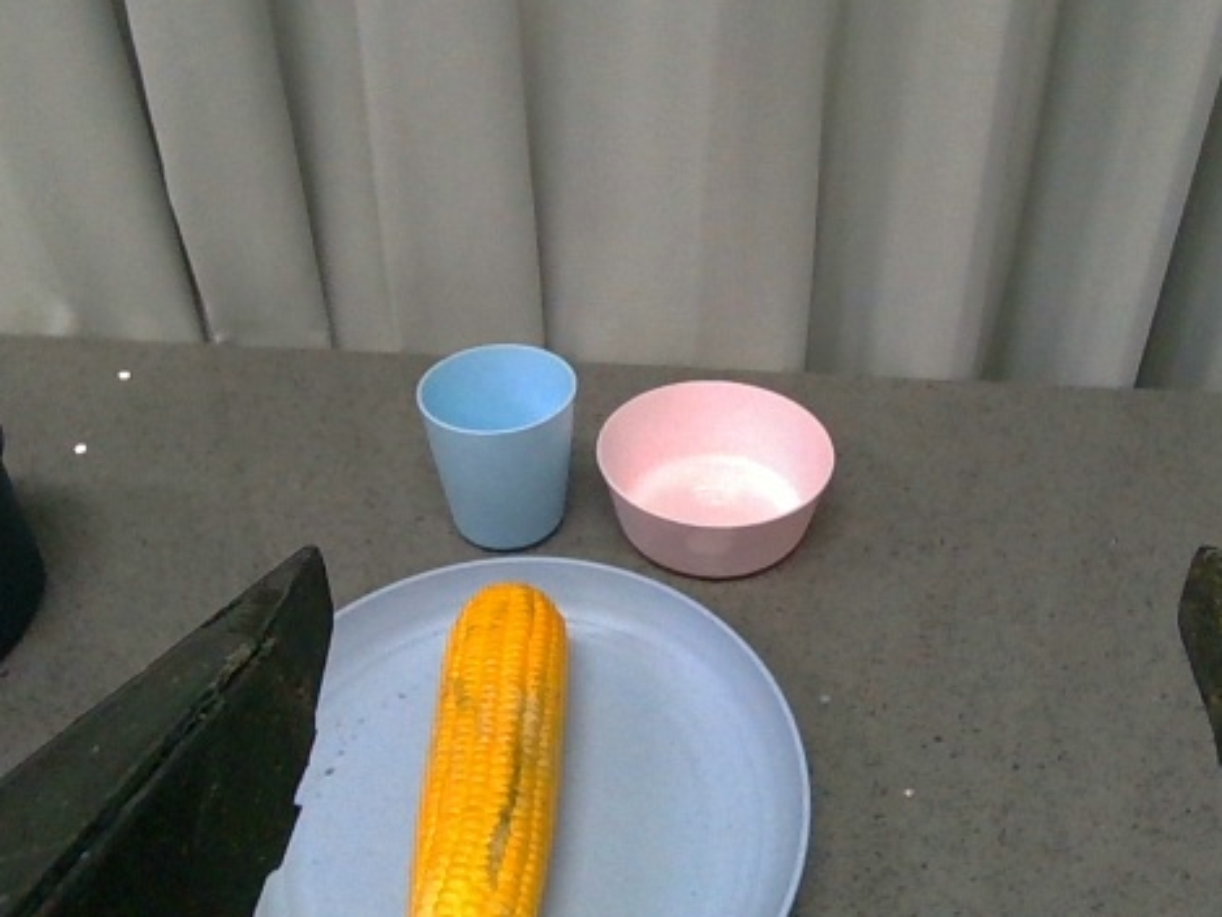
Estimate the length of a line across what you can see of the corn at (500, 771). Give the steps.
Real span: about 4.5 cm
Endpoints: (428, 764), (558, 778)
Span in pixels = sqrt((558 - 428)^2 + (778 - 764)^2) = 131 px
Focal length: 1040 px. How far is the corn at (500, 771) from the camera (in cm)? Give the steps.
Distance from the camera = focal length * real span / span in pixels = 1040 * 4.5 / 131 = 35.7 cm
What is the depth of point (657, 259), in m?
0.639
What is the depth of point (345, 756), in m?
0.076
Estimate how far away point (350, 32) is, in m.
0.585
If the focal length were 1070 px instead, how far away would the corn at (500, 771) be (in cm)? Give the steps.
Distance from the camera = focal length * real span / span in pixels = 1070 * 4.5 / 131 = 36.8 cm
